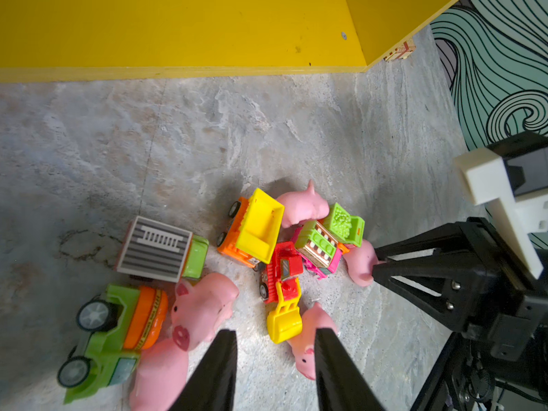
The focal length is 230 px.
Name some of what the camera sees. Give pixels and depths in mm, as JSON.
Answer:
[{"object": "pig", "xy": [306, 340], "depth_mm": 171}, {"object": "yellow dump truck", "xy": [253, 228], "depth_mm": 155}]

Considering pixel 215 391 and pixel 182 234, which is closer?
pixel 215 391

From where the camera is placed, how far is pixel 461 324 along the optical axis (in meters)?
0.196

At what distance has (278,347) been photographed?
0.184 m

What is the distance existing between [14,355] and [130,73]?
0.514 ft

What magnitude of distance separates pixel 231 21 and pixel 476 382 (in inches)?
19.85

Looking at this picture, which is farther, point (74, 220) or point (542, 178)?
point (542, 178)

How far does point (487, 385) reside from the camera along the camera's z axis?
32.3 centimetres

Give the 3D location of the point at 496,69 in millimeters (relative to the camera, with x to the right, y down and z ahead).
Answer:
(447, -256, 464)

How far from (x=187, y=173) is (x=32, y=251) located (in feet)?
0.295

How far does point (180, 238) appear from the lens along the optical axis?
12.4 centimetres

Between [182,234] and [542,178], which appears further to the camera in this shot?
[542,178]

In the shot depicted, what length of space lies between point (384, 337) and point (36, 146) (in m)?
0.328

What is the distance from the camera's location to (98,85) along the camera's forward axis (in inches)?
5.76

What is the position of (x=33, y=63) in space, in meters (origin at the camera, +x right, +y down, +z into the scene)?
(-0.125, -0.069, 0.122)

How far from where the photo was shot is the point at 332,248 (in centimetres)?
18.8

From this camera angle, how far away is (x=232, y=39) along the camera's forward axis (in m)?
0.192

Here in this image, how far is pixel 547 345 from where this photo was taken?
0.979 ft
